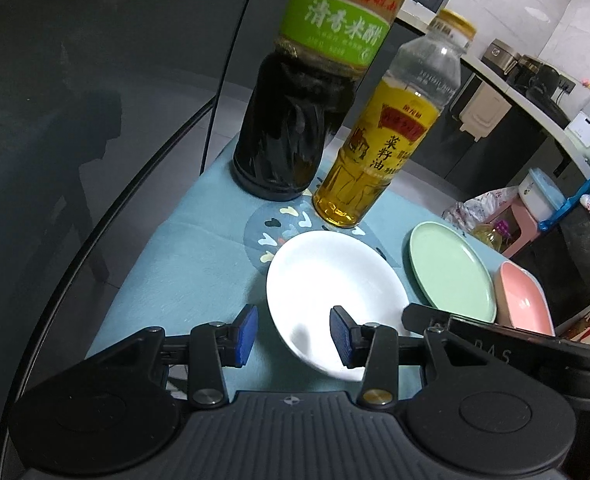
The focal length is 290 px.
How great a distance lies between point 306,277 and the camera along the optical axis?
19.1cm

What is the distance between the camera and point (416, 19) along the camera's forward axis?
0.869 m

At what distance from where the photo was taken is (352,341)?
4.08 inches

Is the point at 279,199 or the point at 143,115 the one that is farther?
the point at 143,115

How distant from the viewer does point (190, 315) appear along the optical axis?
0.174 meters

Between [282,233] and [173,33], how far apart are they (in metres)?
0.263

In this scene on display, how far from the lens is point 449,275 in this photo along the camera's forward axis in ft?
0.952

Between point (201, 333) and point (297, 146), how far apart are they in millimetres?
168

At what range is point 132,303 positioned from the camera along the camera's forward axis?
6.45 inches

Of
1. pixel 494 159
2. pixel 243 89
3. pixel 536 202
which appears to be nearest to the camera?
pixel 536 202

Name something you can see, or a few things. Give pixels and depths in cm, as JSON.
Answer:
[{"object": "dark vinegar bottle", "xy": [292, 139], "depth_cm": 21.5}, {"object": "green plate", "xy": [451, 271], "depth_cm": 29.6}, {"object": "yellow oil bottle", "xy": [385, 147], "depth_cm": 20.4}, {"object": "pink dish", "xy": [524, 302], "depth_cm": 31.9}, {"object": "white bowl", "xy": [330, 279], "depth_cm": 19.9}]

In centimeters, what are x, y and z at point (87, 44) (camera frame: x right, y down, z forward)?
(-15.3, -14.6, 13.6)

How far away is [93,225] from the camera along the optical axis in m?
0.265

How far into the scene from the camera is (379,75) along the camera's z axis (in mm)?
1116

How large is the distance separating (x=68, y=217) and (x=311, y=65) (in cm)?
24.6

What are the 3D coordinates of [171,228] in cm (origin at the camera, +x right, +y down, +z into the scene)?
(-9.4, -0.9, 20.8)

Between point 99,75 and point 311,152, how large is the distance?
0.196 meters

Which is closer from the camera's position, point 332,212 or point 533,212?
point 332,212
